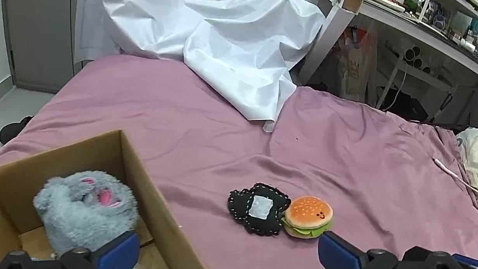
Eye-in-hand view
> Placing a thin print of this photo face down on a lightbox and looking down through the paper, which side would the grey plush toy seen at (x=85, y=210) appear on: left or right?
right
> If you walked around to the far side and faced the camera, would the grey plush toy seen at (x=85, y=210) be on your right or left relative to the black felt toy seen at (x=257, y=208)?
right
